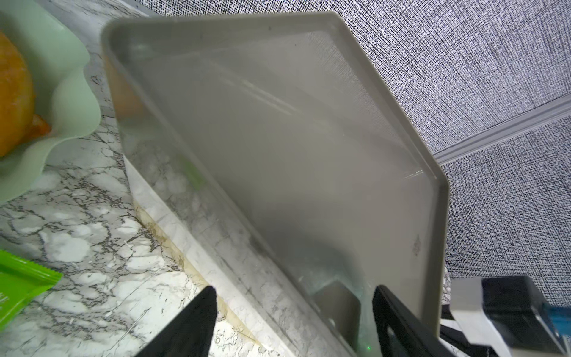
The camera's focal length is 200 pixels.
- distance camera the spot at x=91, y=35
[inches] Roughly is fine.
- I'd say 10 in.
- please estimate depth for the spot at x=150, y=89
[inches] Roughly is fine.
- The camera is 3 in from the spot at x=150, y=89.
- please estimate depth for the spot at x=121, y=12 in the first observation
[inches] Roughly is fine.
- It's 12 in away.
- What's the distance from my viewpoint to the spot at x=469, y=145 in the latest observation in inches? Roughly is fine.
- Somewhere near 26 in.
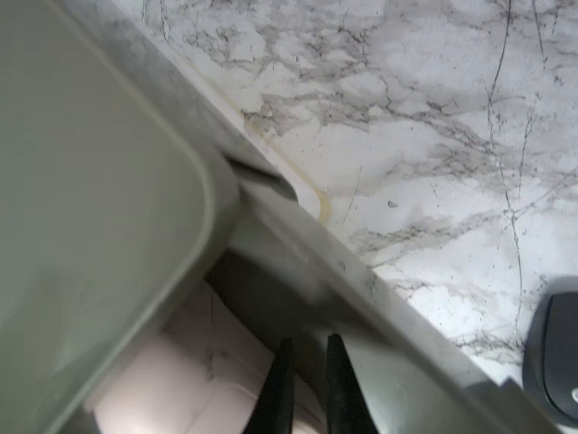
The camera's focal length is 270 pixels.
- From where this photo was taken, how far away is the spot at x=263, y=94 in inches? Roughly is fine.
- That's 11 in.
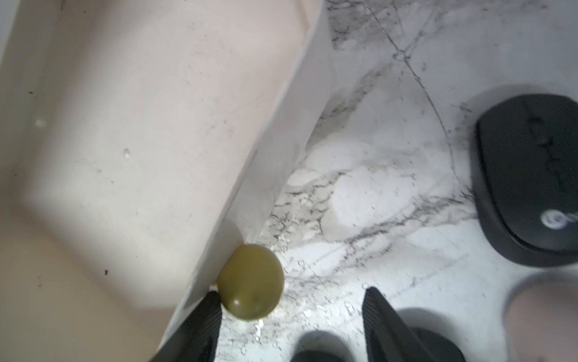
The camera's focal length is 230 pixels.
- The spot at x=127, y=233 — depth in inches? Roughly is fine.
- About 7 in.
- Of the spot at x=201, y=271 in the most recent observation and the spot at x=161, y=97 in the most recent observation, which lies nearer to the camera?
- Closer: the spot at x=201, y=271 in the most recent observation
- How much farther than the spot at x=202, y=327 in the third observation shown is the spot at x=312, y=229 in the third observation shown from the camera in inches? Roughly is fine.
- The gap is 5 in.
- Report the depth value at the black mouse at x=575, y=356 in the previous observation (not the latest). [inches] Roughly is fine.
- 7 in.
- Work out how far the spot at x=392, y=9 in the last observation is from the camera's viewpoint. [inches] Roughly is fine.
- It's roughly 7 in from the lens.
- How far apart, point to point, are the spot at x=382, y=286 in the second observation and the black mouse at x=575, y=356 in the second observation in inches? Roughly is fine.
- Estimated: 6 in.
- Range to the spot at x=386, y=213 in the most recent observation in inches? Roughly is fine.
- Roughly 7 in from the viewpoint.
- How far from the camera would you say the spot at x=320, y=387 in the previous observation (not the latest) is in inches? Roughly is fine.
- It's roughly 6 in from the lens.
